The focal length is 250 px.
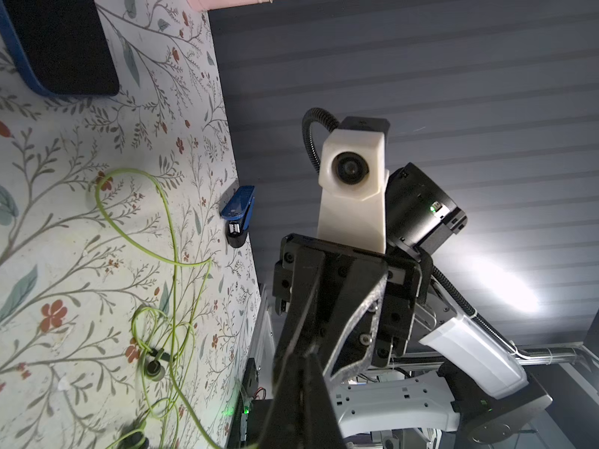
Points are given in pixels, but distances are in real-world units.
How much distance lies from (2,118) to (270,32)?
18.39 inches

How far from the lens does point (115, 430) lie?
18.0 cm

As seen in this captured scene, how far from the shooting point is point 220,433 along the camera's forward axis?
0.349m

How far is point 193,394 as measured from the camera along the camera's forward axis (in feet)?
0.945

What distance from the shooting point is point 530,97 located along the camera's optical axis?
1.707 ft

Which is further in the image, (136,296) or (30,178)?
(136,296)

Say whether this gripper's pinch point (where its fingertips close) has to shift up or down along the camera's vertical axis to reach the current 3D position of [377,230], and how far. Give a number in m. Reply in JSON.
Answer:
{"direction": "up", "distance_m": 0.047}

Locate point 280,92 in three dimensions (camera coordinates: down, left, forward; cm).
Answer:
(-25.2, 3.9, 51.3)

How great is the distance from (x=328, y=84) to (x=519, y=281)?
0.689 metres

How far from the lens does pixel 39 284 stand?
13.8cm

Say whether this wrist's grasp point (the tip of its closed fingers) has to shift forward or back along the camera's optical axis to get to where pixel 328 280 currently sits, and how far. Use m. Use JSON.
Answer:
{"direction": "forward", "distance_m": 0.061}

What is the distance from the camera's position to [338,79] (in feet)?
1.669

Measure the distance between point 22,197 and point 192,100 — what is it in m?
0.255

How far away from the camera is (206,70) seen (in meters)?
0.400

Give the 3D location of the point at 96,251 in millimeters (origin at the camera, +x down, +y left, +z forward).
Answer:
(17, 142, 176)

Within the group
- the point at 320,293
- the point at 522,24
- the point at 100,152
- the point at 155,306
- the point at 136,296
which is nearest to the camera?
the point at 320,293

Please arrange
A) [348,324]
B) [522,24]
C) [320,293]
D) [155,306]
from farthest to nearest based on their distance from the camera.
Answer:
[522,24]
[155,306]
[320,293]
[348,324]

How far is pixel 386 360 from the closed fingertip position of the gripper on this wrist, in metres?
0.083

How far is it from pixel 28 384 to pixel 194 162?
0.258m

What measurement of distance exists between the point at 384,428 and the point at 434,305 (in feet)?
0.710

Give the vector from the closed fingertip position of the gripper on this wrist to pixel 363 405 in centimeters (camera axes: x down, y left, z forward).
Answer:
(20.6, -9.7, 28.5)

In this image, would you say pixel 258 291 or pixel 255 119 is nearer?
pixel 255 119

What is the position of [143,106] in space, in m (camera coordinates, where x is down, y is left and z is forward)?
(-0.105, 0.148, 0.238)

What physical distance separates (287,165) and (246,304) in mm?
292

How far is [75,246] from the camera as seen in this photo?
0.160 meters

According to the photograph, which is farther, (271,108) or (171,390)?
(271,108)

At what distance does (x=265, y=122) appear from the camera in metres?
0.531
